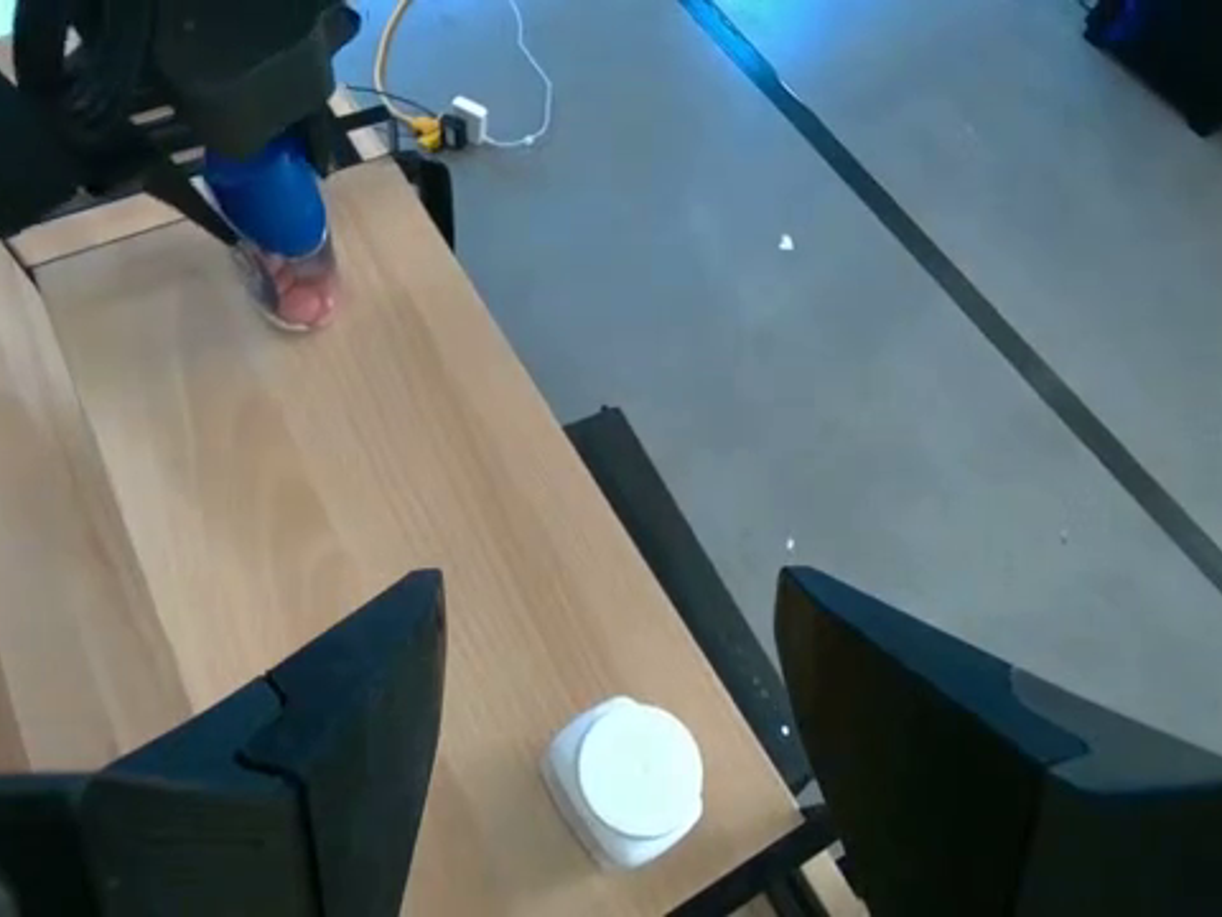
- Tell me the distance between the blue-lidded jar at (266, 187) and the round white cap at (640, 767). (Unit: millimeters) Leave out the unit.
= 264
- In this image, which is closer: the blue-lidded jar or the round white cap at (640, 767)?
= round white cap
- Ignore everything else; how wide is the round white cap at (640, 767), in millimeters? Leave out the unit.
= 38
